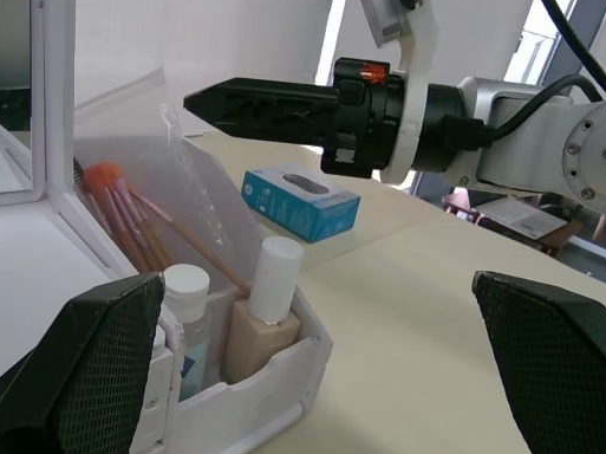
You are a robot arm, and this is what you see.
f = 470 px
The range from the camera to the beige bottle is 27 cm.
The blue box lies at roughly 53 cm from the camera.
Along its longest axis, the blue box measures 14 cm.
